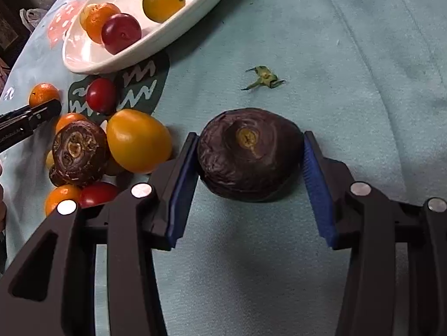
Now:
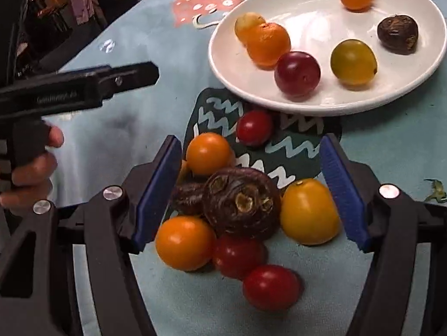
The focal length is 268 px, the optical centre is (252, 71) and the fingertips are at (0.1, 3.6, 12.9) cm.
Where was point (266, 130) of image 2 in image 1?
[109, 92]
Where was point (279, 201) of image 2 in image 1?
[106, 139]
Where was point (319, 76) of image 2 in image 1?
[138, 28]
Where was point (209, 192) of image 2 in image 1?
[55, 153]
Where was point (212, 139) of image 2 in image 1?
[71, 116]
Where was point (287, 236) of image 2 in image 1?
[128, 169]
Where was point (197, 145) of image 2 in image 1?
[59, 125]
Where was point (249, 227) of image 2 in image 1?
[84, 168]
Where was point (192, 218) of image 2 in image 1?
[66, 186]
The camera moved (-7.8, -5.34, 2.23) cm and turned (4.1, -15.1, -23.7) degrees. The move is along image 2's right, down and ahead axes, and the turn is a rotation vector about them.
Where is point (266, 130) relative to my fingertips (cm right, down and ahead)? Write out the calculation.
Match in image 1: (109, 92)
Lens distortion: too large to triangulate
Depth ≈ 20.6 cm
Right of the camera = (x - centre x) × depth / focal length = (266 - 252) × 20.6 / 268 = 1.1 cm
Down from the camera = (y - centre y) × depth / focal length = (130 - 71) × 20.6 / 268 = 4.5 cm
Offset = (right, down, depth) - fingertips = (1.1, 4.5, 20.6) - (0.1, 3.6, 12.9) = (1.0, 0.9, 7.7) cm
Between the fingers? no
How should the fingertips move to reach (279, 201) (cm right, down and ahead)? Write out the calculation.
Match in image 1: (106, 139)
Lens distortion: too large to triangulate
Depth ≈ 13.7 cm
Right of the camera ≈ 1.5 cm
Down from the camera ≈ 7.3 cm
Offset = (right, down, depth) - fingertips = (1.5, 7.3, 13.7) - (0.1, 3.6, 12.9) = (1.4, 3.7, 0.8) cm
Between the fingers? no
